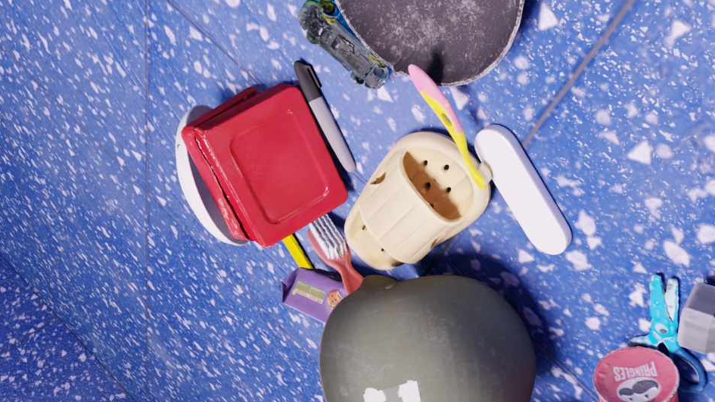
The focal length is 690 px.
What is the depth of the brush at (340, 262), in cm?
83.5
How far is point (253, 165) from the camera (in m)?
0.735
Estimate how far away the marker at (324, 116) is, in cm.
76.9
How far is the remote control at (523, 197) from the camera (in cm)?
63.5
